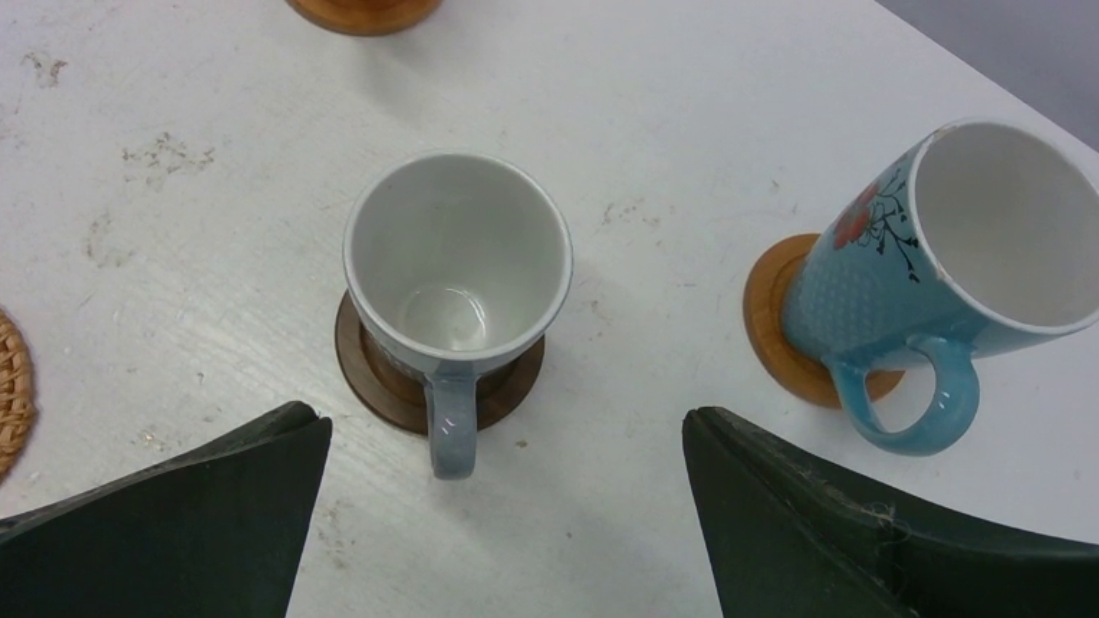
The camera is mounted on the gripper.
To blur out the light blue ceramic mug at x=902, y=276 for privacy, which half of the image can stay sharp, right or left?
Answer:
left
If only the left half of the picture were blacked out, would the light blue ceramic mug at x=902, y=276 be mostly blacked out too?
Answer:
no
